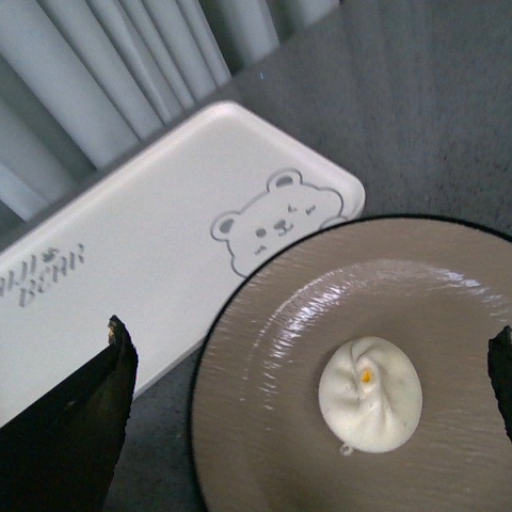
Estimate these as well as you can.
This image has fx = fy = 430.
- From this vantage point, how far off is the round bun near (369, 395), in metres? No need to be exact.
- about 0.21 metres
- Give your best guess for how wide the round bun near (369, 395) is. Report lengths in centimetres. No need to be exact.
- about 5 centimetres
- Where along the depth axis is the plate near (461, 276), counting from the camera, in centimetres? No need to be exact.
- about 25 centimetres
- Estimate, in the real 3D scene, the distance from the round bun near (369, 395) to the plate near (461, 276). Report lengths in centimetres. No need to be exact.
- about 9 centimetres
